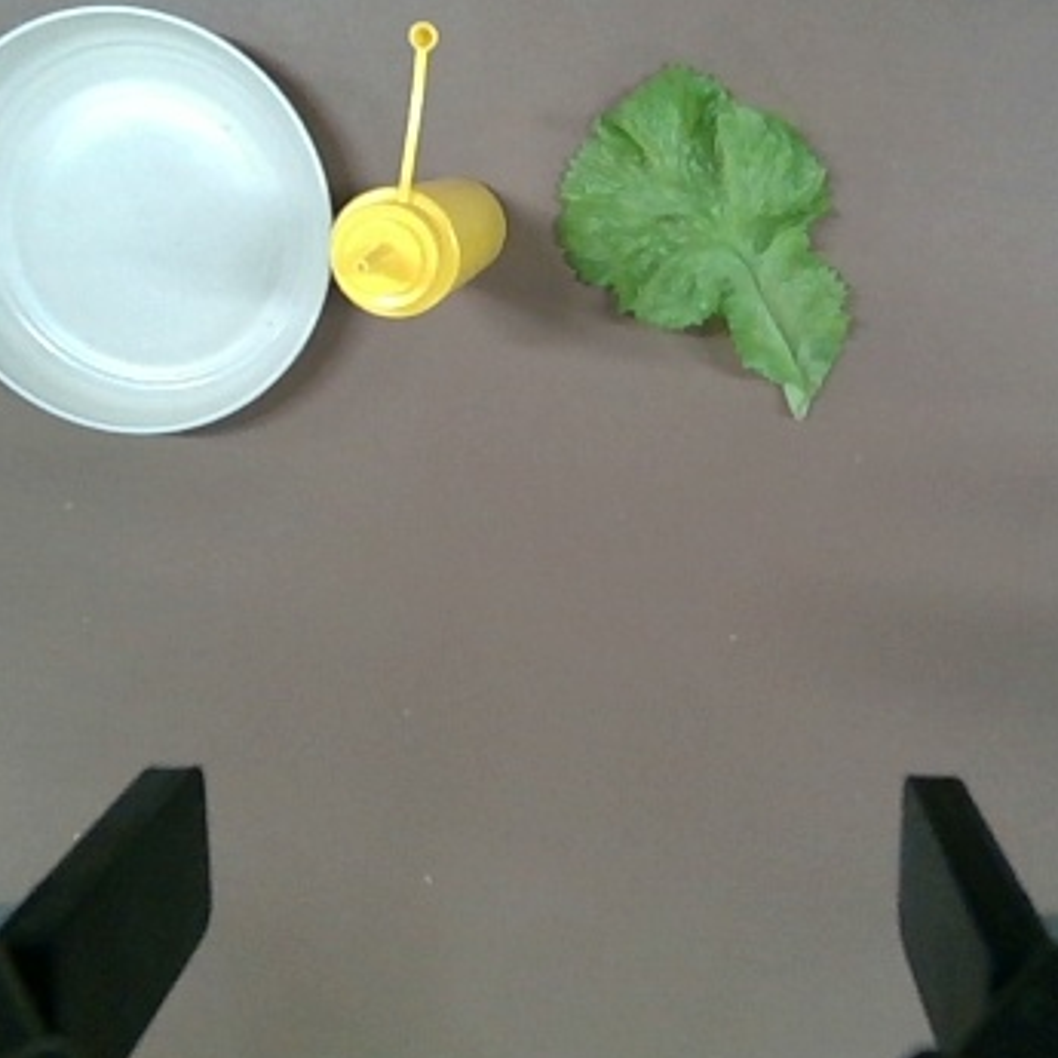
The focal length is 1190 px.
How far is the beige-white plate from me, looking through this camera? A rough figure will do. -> 0.57 m
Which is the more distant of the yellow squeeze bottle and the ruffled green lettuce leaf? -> the ruffled green lettuce leaf
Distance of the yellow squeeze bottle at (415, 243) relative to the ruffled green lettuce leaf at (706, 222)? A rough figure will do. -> 0.17 m
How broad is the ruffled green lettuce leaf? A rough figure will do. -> 0.14 m
